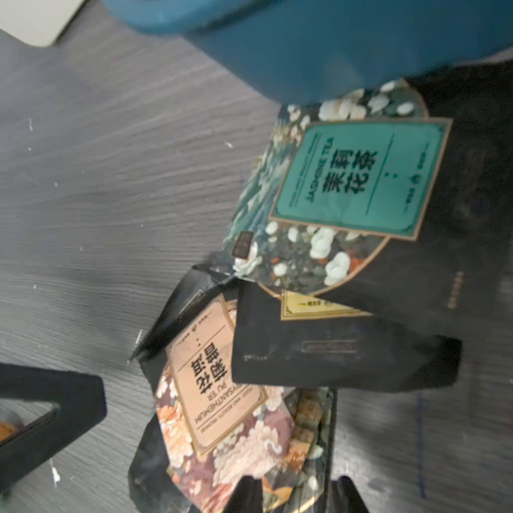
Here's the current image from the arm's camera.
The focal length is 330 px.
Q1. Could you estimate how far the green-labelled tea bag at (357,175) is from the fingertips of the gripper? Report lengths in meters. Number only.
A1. 0.086

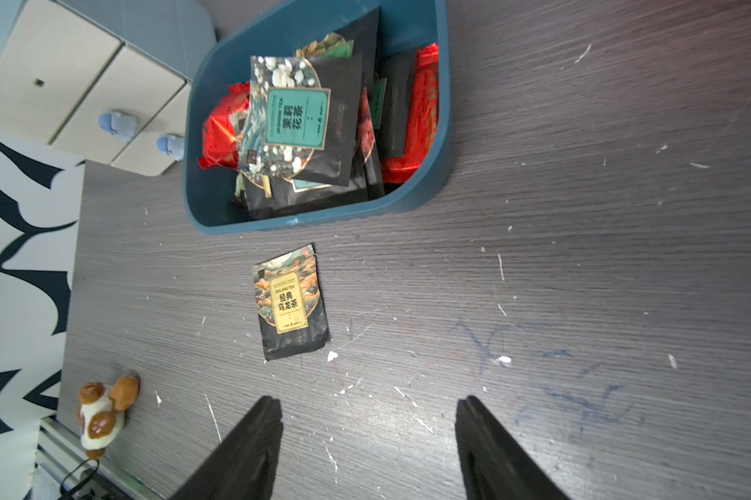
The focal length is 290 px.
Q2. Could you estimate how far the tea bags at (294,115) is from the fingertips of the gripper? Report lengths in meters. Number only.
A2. 0.182

